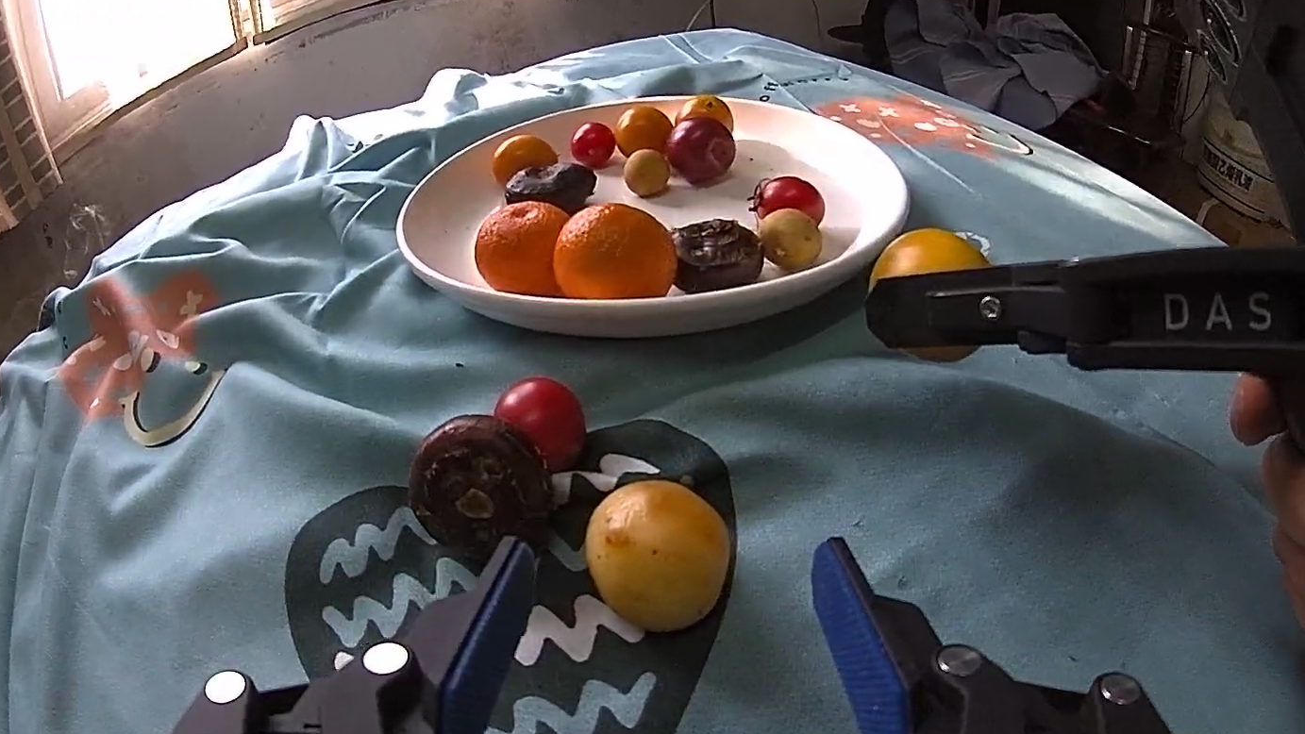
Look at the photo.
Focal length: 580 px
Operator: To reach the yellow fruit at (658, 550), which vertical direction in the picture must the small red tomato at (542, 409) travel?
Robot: down
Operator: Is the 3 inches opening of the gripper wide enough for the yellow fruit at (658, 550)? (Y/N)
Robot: Y
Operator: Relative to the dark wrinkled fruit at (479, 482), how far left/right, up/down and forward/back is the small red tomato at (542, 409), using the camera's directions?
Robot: right 0.5 inches, up 0.7 inches, forward 0.9 inches
